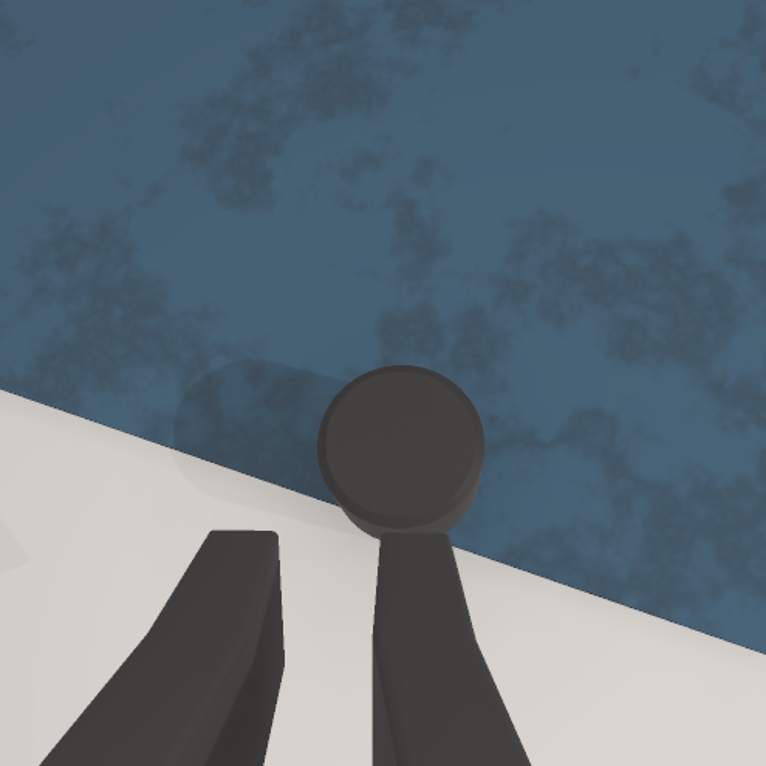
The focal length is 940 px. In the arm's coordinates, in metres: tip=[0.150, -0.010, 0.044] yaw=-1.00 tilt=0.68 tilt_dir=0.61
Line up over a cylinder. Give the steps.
Cylinder: at (401, 451)
Going straight down, the gripper lands at: (371, 625)
Error right in the picture ≈ 0.006 m
Error up in the picture ≈ 0.026 m
Picture right, in the arm's axes = (cos(yaw), sin(yaw)) = (cos(-1.00), sin(-1.00)) = (0.540, -0.841)
Picture up, in the arm's axes = (-sin(yaw), cos(yaw)) = (0.841, 0.540)
Move = error right * picture right + error up * picture up = 0.006 * (0.540, -0.841) + 0.026 * (0.841, 0.540) = (0.025, 0.009) m
Goal = tip + move = (0.150, -0.010) + (0.025, 0.009) = (0.175, -0.001) m
Distance to move = sqrt(0.025^2 + 0.009^2) = 0.027 m
Lined up to begin with (within 0.02 m)? 0.027 >= 0.02, so no
